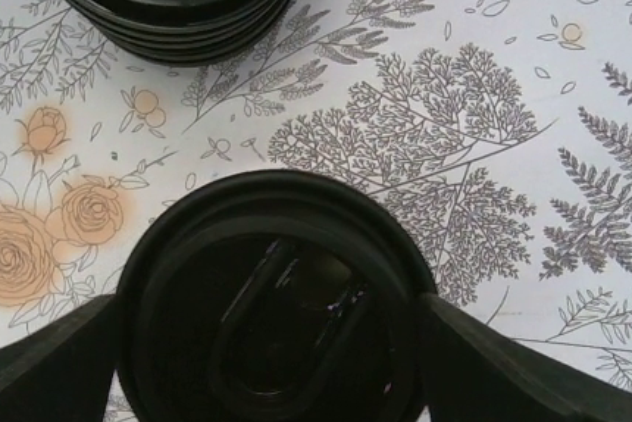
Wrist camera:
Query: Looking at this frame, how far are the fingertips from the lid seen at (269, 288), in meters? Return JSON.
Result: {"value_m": 0.008}
